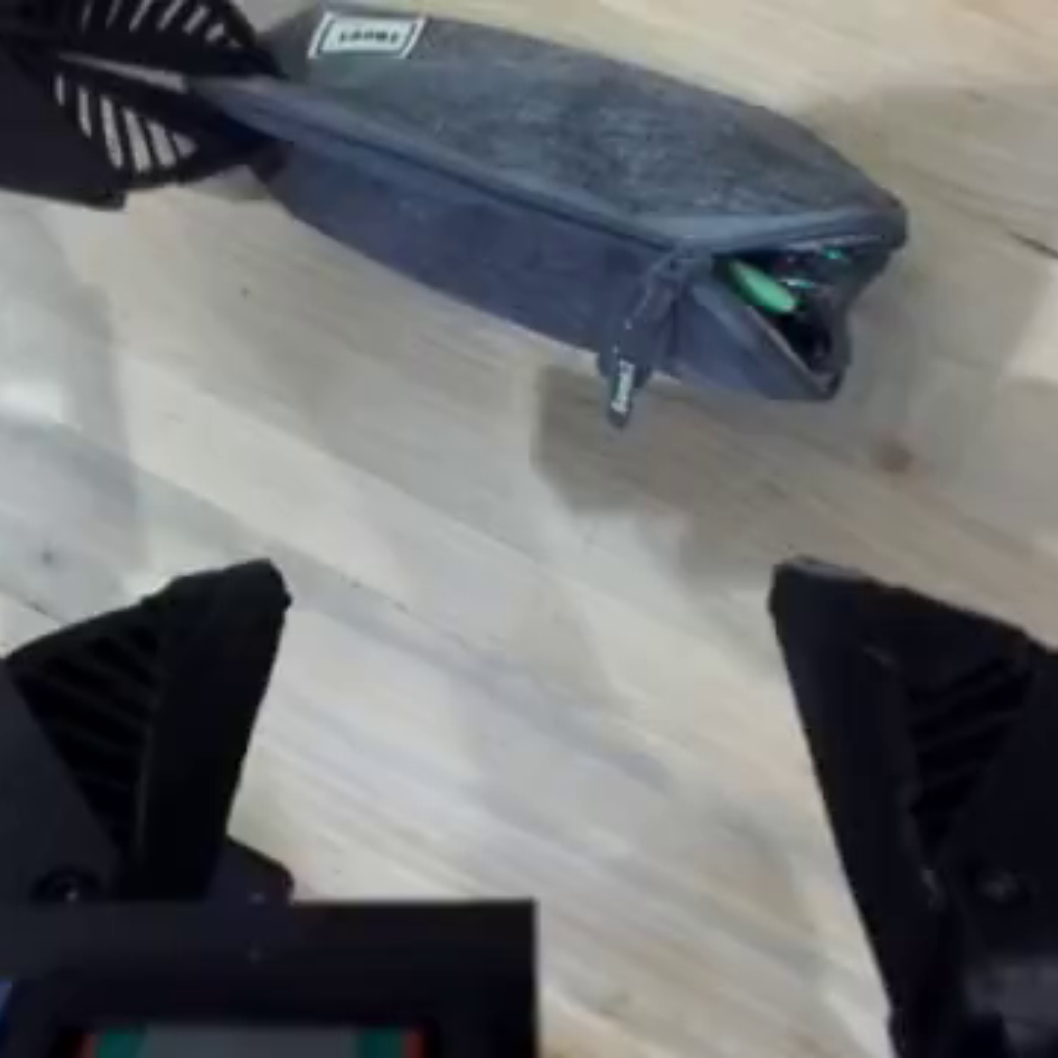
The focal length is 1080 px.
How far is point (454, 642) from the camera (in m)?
0.453
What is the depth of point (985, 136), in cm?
35.5
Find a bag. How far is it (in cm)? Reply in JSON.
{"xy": [595, 195], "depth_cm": 31.2}
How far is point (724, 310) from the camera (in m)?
0.315
